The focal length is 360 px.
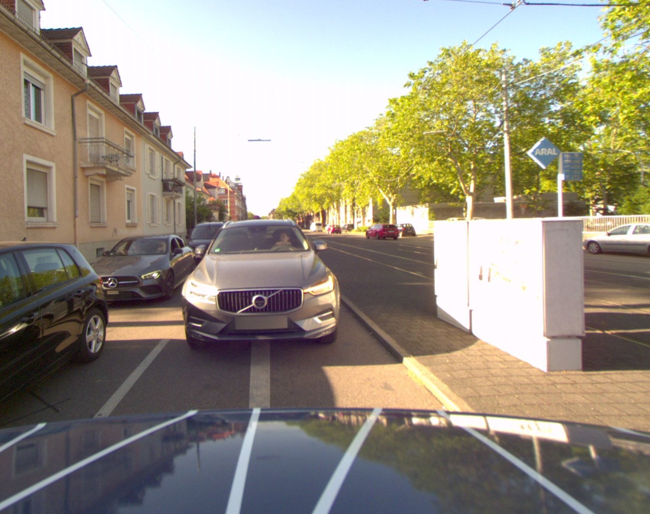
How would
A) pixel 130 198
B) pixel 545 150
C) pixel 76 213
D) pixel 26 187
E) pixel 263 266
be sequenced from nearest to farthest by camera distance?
pixel 263 266
pixel 26 187
pixel 76 213
pixel 130 198
pixel 545 150

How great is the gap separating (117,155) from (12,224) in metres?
6.28

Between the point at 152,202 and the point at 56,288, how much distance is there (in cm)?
2153

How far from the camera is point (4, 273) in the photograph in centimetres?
269

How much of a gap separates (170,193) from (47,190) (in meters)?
14.4

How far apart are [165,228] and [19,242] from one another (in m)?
16.5

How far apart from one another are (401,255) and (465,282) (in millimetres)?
12366

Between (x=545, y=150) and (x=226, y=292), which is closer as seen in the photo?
(x=226, y=292)

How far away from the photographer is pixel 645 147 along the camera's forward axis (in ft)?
144

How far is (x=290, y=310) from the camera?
3901 millimetres

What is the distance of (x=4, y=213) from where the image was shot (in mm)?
8504

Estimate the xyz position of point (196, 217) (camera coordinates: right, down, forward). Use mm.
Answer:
(-13984, -4121, 36117)

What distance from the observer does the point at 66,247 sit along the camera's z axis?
11706 mm

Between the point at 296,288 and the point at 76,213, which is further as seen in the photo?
the point at 76,213

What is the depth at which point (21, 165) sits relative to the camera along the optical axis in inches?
358

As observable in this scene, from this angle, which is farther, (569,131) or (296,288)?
(569,131)

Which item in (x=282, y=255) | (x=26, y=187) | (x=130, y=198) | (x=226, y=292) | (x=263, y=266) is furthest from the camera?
(x=130, y=198)

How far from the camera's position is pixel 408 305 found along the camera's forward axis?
7.19 meters

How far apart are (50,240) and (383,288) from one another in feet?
35.8

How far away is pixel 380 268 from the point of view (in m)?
12.7

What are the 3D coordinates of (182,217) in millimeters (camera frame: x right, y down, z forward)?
(-13300, -3554, 30989)

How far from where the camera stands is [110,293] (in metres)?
6.33

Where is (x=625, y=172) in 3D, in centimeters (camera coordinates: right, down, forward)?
(3732, -1119, 5369)
